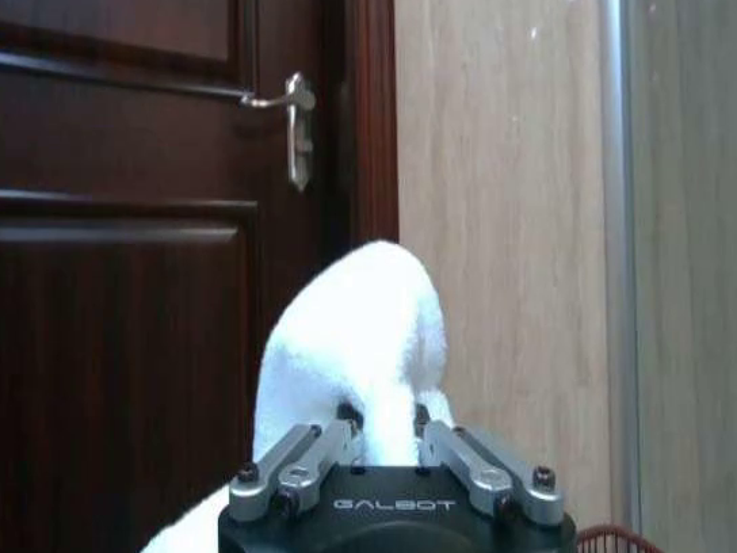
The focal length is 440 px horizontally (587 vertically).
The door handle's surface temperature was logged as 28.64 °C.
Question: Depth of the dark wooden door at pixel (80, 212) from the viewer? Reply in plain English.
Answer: Seen from the camera, the dark wooden door at pixel (80, 212) lies at a depth of 605 mm.

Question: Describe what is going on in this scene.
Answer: A black and silver gripper is holding a fluffy white cloth in front of a dark brown wooden door with a metal handle. To the right is a pale, wood-grained surface with a vertical metallic strip, and part of a reddish ribbed object shows at the bottom edge.

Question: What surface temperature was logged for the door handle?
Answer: 28.64 °C

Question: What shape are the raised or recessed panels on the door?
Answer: Rectangular

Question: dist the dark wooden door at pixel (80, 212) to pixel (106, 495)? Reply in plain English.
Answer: A string stretched from the dark wooden door at pixel (80, 212) to pixel (106, 495) would measure 306 mm.

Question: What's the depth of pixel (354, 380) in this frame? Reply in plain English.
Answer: From the viewpoint of this photo, pixel (354, 380) is 191 mm away.

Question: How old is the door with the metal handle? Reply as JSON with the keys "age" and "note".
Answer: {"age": null, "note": "The door's age can't be told from the photo."}

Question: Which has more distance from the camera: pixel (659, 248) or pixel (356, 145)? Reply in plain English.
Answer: Of pixel (356, 145) and pixel (659, 248), the one sitting further away is pixel (659, 248).

